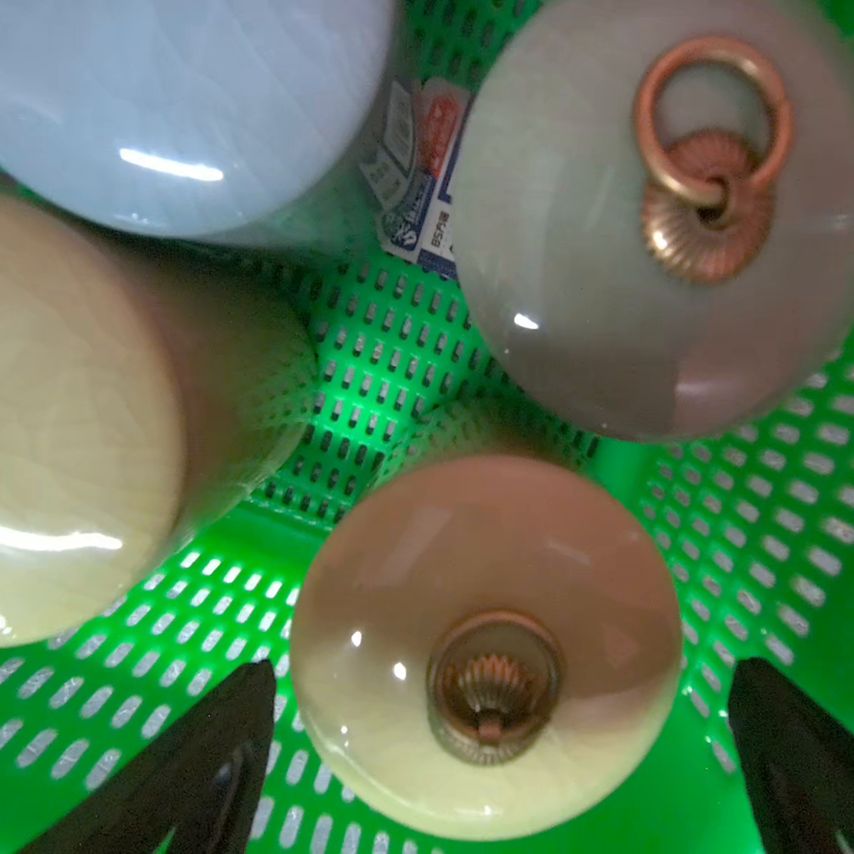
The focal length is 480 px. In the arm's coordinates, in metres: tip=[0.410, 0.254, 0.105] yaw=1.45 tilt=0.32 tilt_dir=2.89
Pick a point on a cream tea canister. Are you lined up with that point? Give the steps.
Cream tea canister: pixel (487, 643)
Spot straight below the gripper: (497, 692)
Error right in the image ~ -0.002 m
Error up in the image ~ 0.016 m
Image right, in the arm's axes = (cos(yaw), sin(yaw)) = (cos(1.45), sin(1.45)) = (0.121, 0.993)
Image up, in the arm's axes = (-sin(yaw), cos(yaw)) = (-0.993, 0.121)
Move = error right * image right + error up * image up = -0.002 * (0.121, 0.993) + 0.016 * (-0.993, 0.121) = (-0.016, 0.000) m
Target = tip + move = (0.410, 0.254) + (-0.016, 0.000) = (0.394, 0.254) m
Distance to move = sqrt((-0.016)**2 + 0.000**2) = 0.016 m
Lined up (within 0.02 m)? 0.016 < 0.02, so yes
